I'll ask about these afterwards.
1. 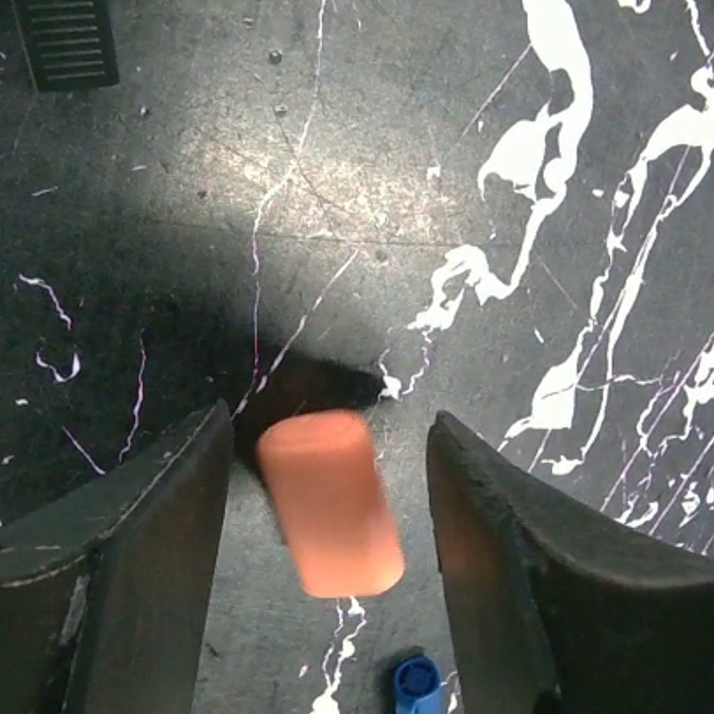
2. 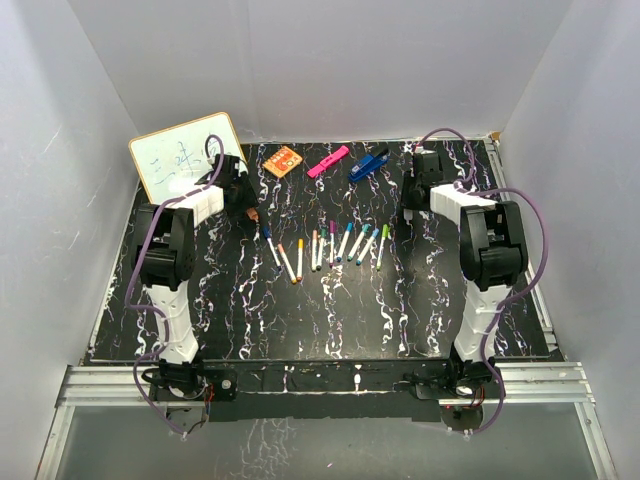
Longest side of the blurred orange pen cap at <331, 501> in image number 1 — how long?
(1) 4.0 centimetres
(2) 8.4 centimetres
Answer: 1
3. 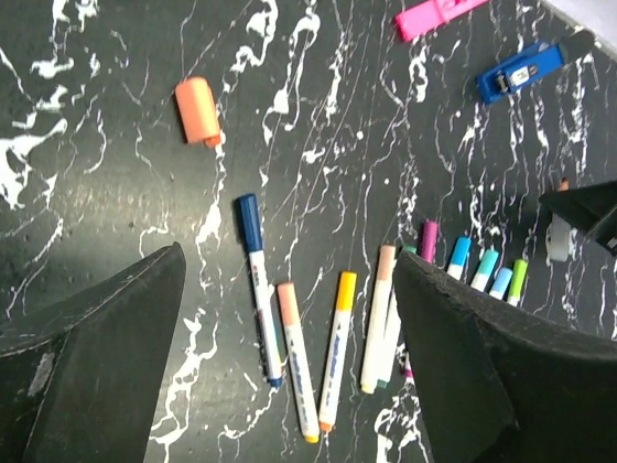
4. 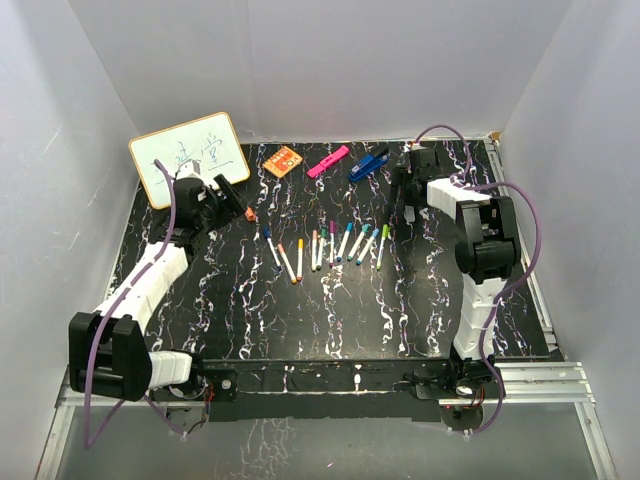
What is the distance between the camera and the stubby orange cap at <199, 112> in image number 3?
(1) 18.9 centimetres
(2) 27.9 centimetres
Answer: 2
